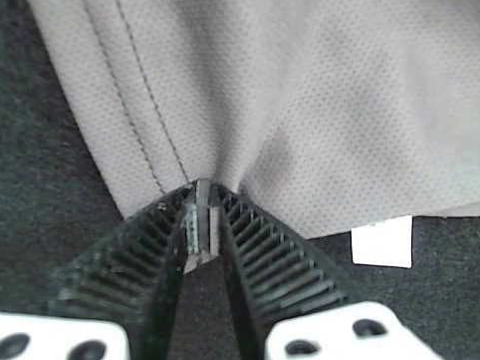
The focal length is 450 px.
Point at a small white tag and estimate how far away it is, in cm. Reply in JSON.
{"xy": [382, 240], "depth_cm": 19.2}
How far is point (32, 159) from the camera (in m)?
0.154
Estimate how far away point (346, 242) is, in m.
0.198
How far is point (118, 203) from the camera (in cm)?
15.4
